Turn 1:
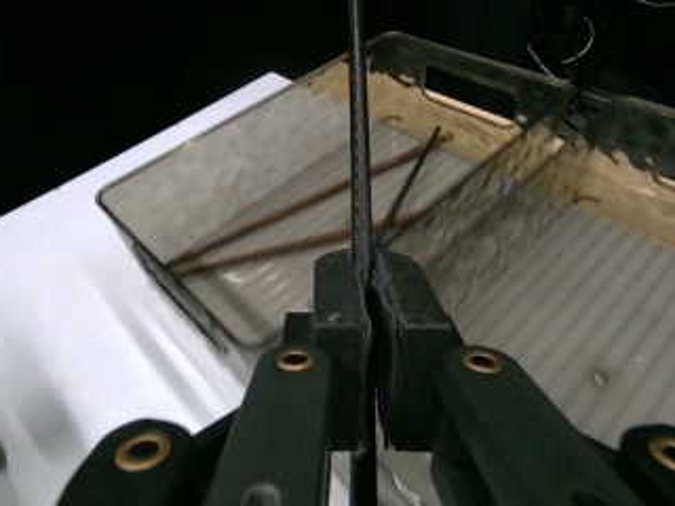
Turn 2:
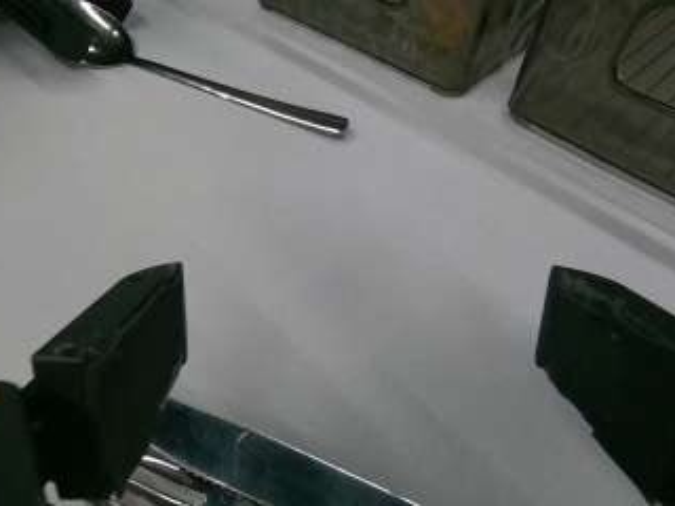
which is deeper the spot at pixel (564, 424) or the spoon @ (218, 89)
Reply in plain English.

The spoon @ (218, 89) lies farther out.

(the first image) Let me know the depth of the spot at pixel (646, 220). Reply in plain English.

30.0 cm from the camera.

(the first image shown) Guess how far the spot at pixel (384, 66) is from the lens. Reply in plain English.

38.2 cm or so.

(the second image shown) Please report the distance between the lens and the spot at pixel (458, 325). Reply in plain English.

The depth is 14.6 cm.

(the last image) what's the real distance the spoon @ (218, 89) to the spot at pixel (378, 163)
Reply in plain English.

roughly 9.3 cm

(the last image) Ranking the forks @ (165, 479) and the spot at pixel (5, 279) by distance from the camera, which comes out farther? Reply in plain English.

I think the spot at pixel (5, 279).

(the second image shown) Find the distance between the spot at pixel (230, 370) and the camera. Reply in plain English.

Looks like 13.6 cm.

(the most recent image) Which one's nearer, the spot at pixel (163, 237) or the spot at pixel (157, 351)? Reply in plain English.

The spot at pixel (157, 351) is closer.

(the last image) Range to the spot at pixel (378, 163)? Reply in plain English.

The camera is 19.1 cm from the spot at pixel (378, 163).

